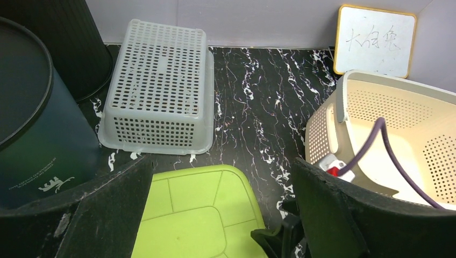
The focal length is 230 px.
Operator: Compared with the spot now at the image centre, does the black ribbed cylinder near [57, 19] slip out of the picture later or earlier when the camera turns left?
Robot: later
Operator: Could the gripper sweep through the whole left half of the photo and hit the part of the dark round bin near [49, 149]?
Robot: yes
